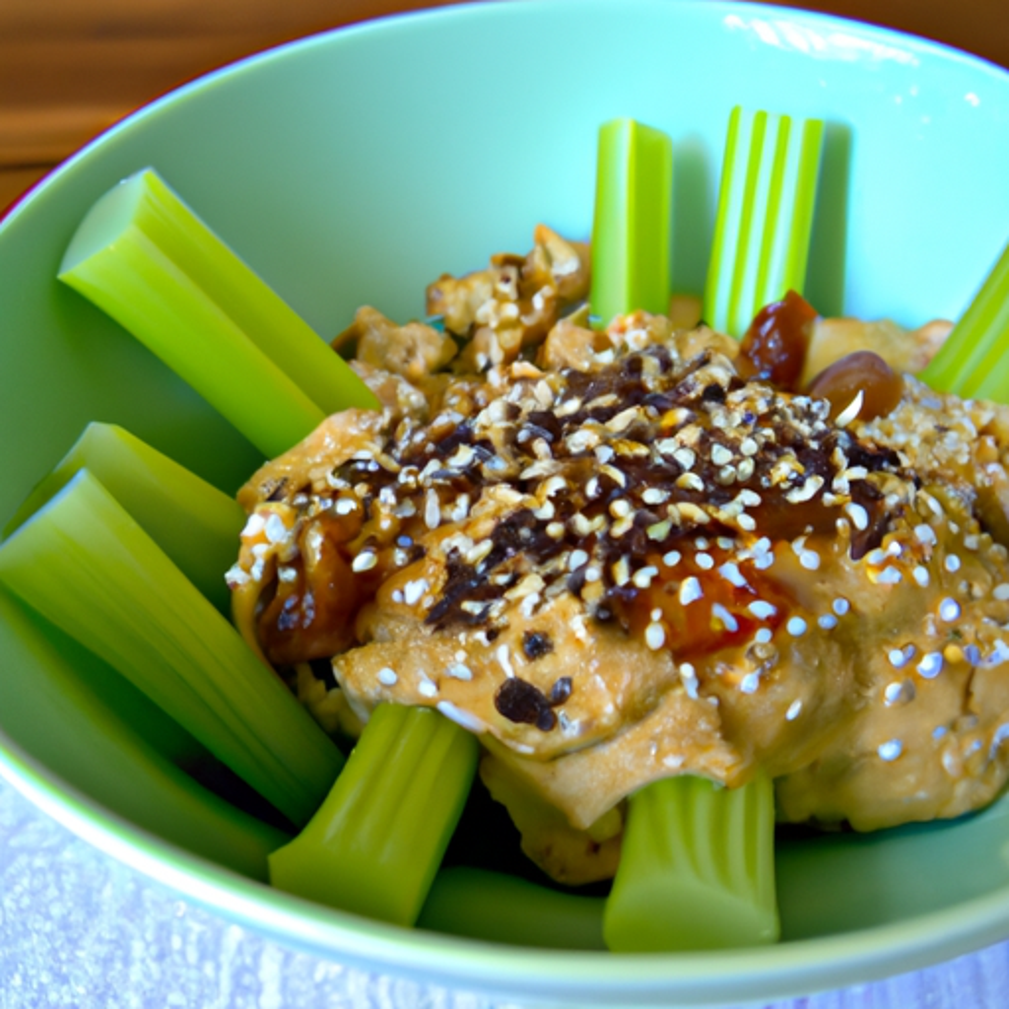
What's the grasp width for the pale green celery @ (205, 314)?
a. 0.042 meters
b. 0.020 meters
b.

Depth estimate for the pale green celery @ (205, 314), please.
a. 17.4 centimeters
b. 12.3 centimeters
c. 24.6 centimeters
c.

